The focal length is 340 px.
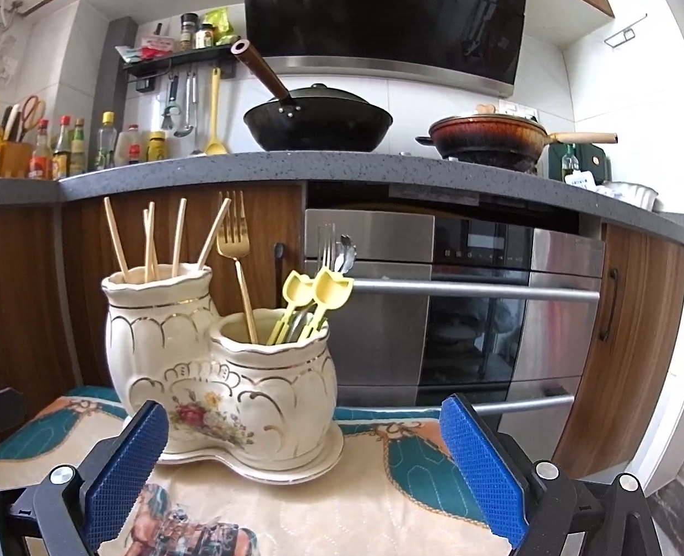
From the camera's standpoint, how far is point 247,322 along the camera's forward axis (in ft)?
0.783

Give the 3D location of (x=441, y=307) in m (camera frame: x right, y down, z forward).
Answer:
(0.162, 0.045, 0.534)

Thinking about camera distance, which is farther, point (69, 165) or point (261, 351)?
point (69, 165)

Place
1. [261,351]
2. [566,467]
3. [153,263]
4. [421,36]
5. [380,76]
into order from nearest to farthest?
[261,351]
[153,263]
[566,467]
[421,36]
[380,76]

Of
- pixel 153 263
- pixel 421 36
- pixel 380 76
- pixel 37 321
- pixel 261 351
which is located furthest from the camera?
pixel 380 76

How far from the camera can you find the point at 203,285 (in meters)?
0.214

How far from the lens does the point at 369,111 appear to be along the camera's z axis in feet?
2.212

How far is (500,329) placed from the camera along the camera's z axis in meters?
0.549

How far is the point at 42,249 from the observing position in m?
0.432

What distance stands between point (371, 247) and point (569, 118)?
1184 mm

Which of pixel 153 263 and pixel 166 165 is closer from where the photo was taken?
pixel 153 263

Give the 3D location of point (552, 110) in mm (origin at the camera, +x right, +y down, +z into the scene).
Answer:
(831, -662, 1019)

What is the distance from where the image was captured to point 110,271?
493mm

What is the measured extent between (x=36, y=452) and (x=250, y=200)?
43.3cm

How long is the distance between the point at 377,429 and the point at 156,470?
0.197m

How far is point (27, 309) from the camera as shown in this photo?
1.271ft

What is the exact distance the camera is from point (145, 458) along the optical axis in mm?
76

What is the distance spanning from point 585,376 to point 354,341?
523mm

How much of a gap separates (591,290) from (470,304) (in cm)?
28.7

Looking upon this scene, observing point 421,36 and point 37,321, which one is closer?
point 37,321

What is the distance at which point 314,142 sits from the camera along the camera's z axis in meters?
0.698

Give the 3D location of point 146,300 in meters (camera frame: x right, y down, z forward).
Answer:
(-0.120, 0.012, 0.184)

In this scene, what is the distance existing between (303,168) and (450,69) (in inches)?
32.46
